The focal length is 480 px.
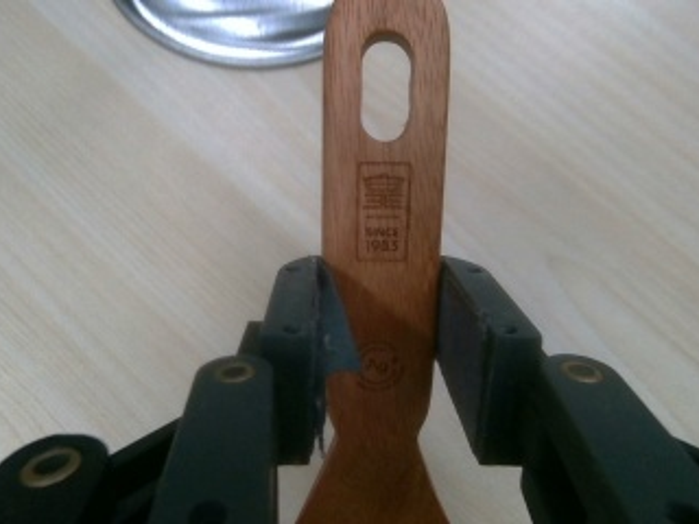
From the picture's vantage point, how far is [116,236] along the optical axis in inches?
7.19

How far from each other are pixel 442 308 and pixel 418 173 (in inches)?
1.09

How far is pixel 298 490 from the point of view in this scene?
0.16m

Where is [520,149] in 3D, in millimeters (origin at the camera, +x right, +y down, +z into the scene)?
(72, -47, 202)

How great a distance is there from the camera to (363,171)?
0.302 ft

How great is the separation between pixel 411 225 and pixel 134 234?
0.13 m

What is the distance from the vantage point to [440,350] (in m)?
0.10

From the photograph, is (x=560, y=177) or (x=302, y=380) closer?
(x=302, y=380)

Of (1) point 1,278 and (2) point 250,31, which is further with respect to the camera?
(2) point 250,31

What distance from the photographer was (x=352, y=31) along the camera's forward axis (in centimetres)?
8.8

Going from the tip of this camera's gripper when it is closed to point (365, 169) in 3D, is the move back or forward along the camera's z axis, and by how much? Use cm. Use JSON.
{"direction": "back", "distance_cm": 2.0}

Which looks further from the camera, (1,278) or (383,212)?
(1,278)

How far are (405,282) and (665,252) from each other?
6.11 inches

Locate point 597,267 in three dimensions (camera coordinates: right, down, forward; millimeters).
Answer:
(99, 2, 193)

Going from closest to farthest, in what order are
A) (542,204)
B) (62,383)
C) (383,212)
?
(383,212) → (62,383) → (542,204)

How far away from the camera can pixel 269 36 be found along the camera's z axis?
20.1 cm

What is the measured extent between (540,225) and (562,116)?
0.168ft

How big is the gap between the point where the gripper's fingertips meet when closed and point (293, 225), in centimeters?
8.3

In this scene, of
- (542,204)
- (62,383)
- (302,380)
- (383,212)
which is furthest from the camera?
(542,204)

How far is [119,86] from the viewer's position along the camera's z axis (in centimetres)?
19.6

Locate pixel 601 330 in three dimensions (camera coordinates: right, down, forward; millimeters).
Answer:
(98, 27, 188)

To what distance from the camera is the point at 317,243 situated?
0.19 meters

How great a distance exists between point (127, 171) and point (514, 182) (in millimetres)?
158

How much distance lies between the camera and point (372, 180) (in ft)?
0.30

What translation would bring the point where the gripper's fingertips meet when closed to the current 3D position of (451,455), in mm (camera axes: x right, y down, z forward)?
(32, 64, 61)

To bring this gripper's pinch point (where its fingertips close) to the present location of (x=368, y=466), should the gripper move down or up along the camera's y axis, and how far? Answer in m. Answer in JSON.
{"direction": "down", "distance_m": 0.035}
